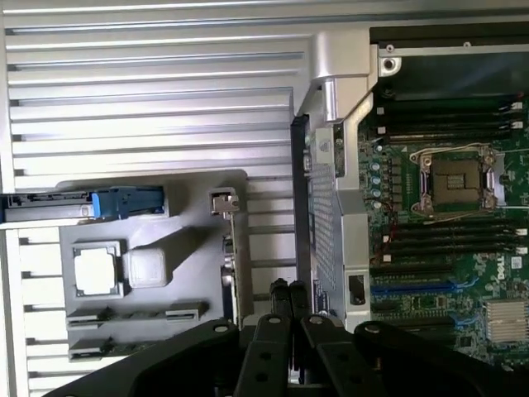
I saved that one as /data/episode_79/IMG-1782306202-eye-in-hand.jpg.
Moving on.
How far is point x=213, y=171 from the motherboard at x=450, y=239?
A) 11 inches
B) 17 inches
A) 11 inches

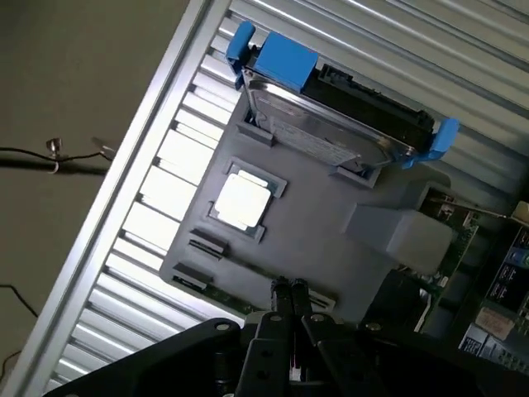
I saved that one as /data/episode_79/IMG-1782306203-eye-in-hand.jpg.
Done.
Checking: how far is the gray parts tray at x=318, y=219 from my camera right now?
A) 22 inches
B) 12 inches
B) 12 inches

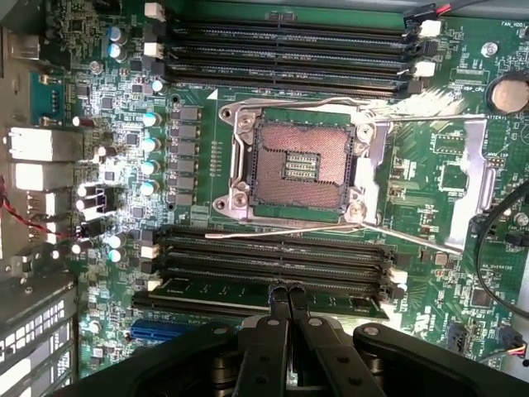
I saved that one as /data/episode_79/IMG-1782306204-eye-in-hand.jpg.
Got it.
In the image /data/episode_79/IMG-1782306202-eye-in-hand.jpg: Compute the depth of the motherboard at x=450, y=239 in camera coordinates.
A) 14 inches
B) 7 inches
A) 14 inches

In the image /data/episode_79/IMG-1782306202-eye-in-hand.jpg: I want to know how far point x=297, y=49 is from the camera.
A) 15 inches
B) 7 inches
A) 15 inches

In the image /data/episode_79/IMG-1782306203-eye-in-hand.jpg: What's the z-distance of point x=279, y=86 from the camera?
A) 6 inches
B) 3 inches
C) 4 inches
A) 6 inches

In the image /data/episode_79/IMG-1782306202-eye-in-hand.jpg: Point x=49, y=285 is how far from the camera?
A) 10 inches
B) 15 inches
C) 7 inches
B) 15 inches

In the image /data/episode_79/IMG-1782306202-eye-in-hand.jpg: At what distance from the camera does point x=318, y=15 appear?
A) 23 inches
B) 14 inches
B) 14 inches

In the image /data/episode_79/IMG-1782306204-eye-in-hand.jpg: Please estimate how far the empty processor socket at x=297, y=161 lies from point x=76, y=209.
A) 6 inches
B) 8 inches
A) 6 inches

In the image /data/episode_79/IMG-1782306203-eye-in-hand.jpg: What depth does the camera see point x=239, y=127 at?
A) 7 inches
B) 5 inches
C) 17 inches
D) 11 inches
D) 11 inches

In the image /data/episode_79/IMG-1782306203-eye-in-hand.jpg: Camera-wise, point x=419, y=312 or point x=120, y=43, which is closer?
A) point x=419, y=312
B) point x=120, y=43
A) point x=419, y=312

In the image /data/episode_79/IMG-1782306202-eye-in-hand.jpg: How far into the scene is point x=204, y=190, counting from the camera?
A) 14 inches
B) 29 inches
A) 14 inches

